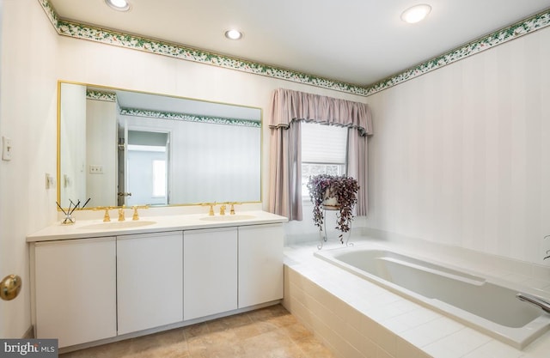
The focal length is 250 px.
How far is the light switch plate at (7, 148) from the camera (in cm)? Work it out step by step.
Endpoints: (6, 137), (6, 161)
Real size ≈ 11.8 cm
Apparent size = 161 - 137 = 24 px
Distance from the camera = focal length × real size / apparent size = 250 × 11.8 / 24 = 122.9 cm
